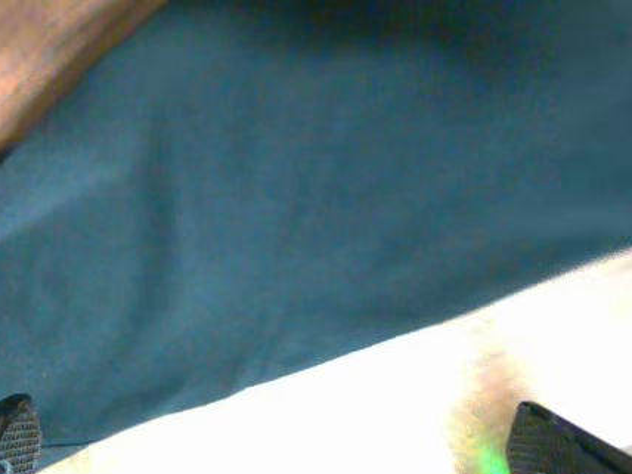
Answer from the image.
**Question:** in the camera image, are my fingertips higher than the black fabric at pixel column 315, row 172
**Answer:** No.

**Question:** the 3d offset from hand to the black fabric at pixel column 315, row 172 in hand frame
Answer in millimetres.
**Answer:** You'd move 13 mm right, 33 mm up and 85 mm forward.

